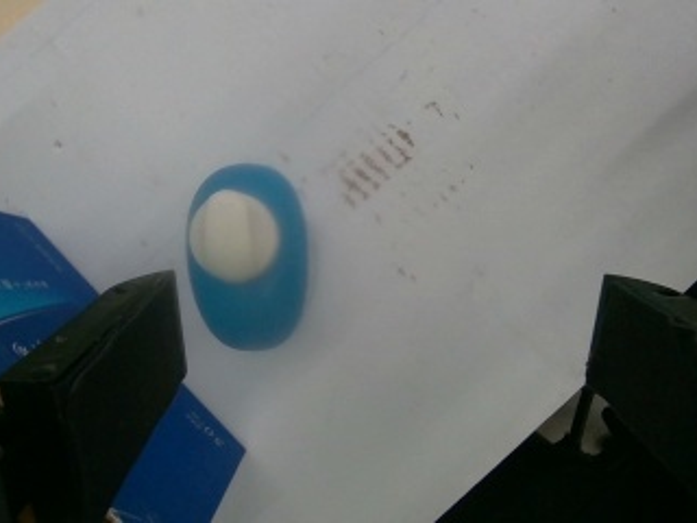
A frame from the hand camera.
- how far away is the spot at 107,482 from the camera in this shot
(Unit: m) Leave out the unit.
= 0.070
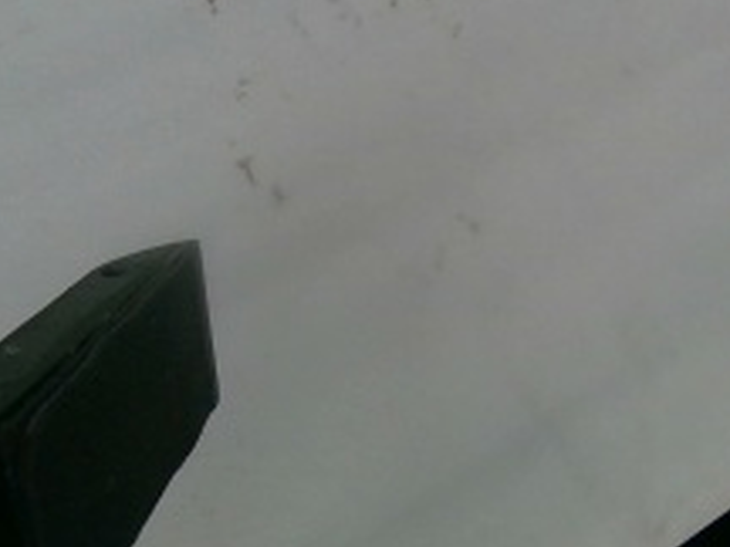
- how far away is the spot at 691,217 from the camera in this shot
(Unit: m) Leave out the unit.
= 0.209
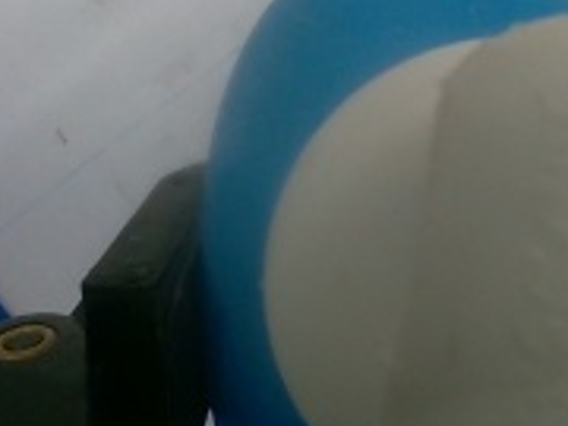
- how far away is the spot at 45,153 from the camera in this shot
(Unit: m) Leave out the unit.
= 0.238
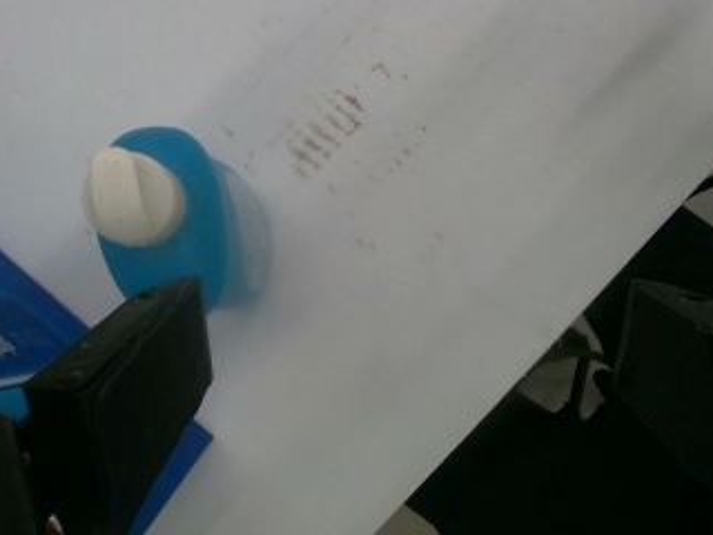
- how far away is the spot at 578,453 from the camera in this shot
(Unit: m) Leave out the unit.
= 0.504
